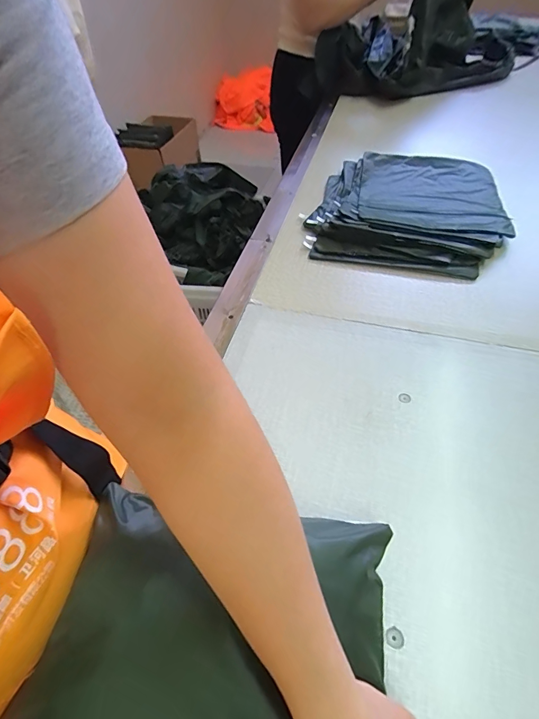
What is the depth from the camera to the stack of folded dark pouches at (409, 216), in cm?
71.6
